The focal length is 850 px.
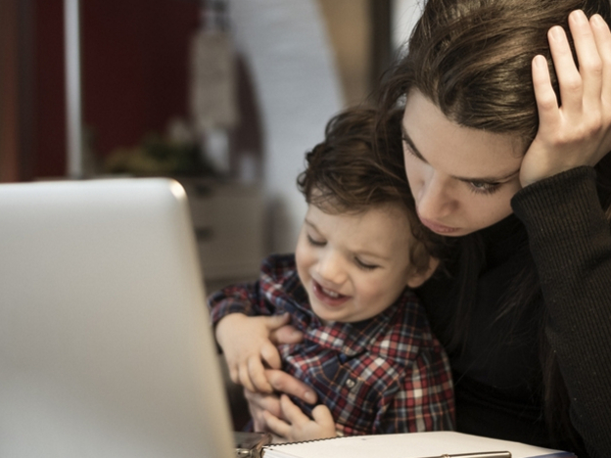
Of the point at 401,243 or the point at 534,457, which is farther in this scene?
the point at 401,243

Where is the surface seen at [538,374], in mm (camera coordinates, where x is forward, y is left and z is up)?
(1007, -278, -174)

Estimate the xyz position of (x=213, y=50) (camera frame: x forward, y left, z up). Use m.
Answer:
(4.17, 0.44, 0.87)

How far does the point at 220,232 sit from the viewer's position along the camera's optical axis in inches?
158

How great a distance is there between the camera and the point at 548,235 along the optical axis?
81cm

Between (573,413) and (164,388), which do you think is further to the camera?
(573,413)

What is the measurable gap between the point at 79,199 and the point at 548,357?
0.56m

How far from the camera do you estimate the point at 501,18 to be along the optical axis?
833mm

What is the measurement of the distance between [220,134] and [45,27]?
3.39 feet

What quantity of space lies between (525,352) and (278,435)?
32 centimetres

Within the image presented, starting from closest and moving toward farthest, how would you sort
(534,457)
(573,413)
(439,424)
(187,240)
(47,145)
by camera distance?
(187,240) → (534,457) → (573,413) → (439,424) → (47,145)

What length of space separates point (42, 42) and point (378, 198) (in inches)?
120

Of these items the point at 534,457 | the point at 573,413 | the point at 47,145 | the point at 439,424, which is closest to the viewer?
the point at 534,457

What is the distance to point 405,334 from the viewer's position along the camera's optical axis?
3.57 feet

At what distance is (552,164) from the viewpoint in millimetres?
808

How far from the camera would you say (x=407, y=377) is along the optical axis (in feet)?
3.50

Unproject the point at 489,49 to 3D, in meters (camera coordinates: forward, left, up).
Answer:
(0.81, -0.18, 0.17)

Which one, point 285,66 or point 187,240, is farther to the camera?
point 285,66

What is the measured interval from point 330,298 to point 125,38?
3348 mm

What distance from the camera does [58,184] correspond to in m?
0.56

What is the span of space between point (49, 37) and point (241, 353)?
3.02 m

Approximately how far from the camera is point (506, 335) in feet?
3.37

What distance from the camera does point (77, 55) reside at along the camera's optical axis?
11.2 ft
